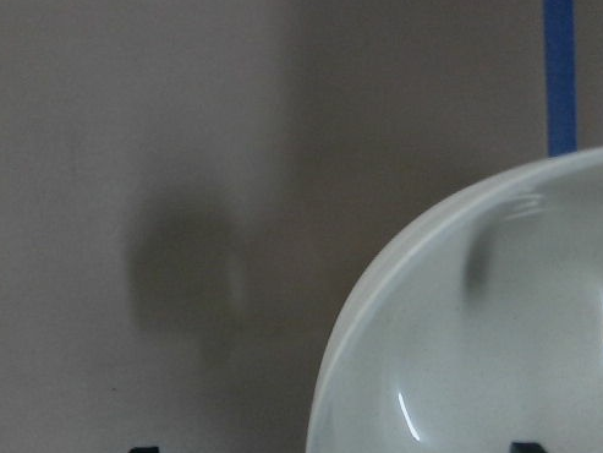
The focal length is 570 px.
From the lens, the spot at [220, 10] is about 16.8 centimeters away.
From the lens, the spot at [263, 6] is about 16.9 centimeters away.
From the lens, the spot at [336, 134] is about 17.8 centimeters away.
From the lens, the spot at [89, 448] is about 19.1 centimeters away.
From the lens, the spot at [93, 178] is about 17.3 centimeters away.
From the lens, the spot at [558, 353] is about 19.1 centimeters away.
